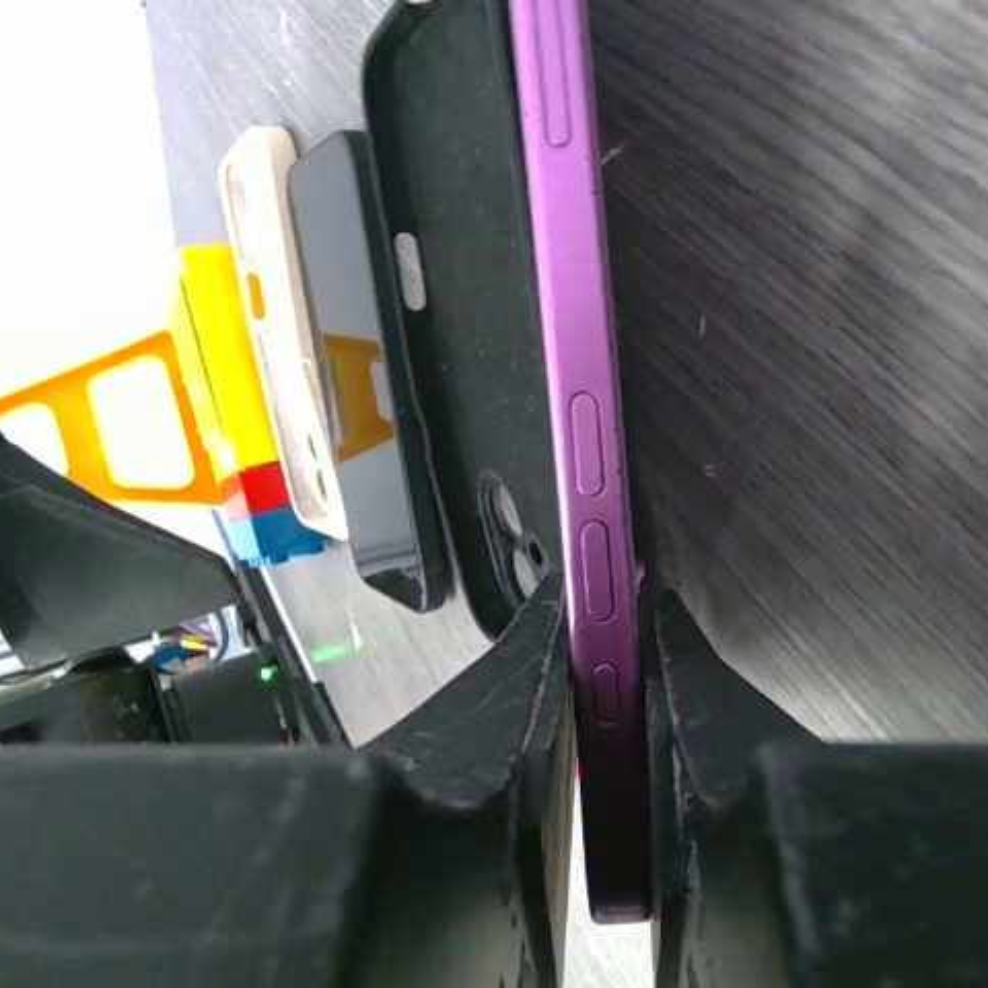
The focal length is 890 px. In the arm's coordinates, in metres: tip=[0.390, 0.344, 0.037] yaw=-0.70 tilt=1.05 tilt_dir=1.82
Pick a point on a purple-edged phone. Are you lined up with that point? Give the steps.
Purple-edged phone: at (554, 62)
Spot straight below the gripper: (716, 564)
Gap right in the picture ≈ 0.017 m (as if seen from straight overhead; perspective puts the point's pixel left of the landing spot)
Gap up in the picture ≈ 0.079 m
Picture right, in the arm's axes = (cos(yaw), sin(yaw)) = (cos(-0.70), sin(-0.70)) = (0.765, -0.644)
Picture up, in the arm's axes = (-sin(yaw), cos(yaw)) = (0.644, 0.765)
Move = gap right × picture right + gap up × picture up = 0.017 × (0.765, -0.644) + 0.079 × (0.644, 0.765) = (0.064, 0.049) m
Goal = tip + move = (0.390, 0.344) + (0.064, 0.049) = (0.454, 0.393) m
Distance to move = √(0.064² + 0.049²) = 0.081 m
Lined up (within 0.02 m)? 0.081 ≥ 0.02, so no
